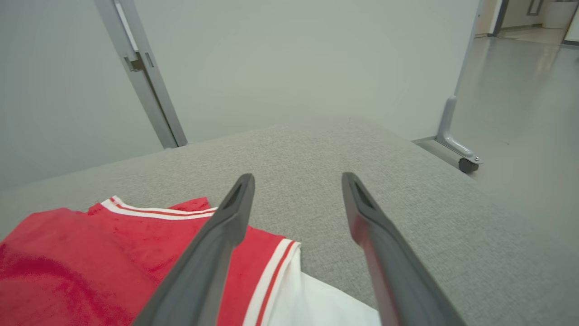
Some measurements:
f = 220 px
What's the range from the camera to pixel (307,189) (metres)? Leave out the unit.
0.267
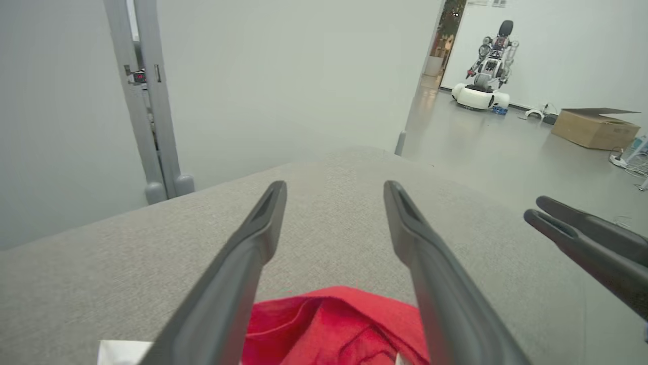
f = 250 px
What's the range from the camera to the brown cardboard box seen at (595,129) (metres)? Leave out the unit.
2.065
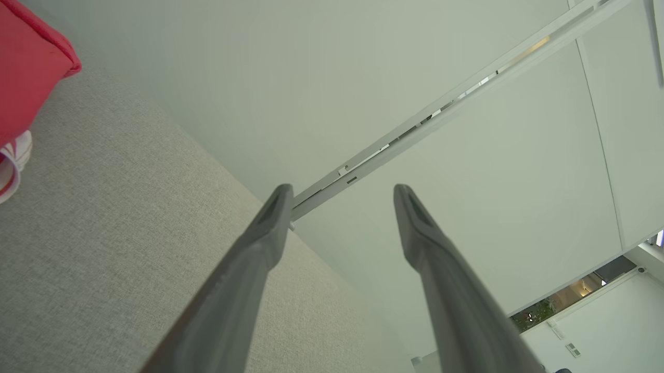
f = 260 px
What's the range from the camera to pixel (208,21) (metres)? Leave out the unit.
0.565
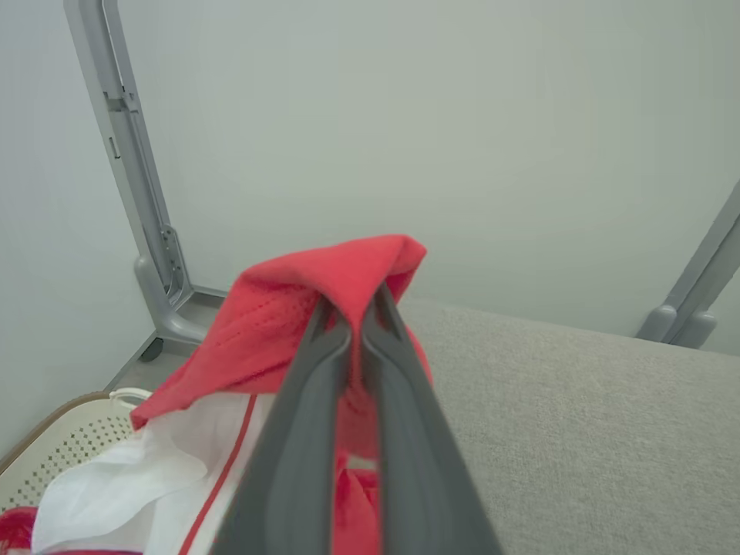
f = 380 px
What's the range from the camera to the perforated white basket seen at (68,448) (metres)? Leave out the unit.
0.539
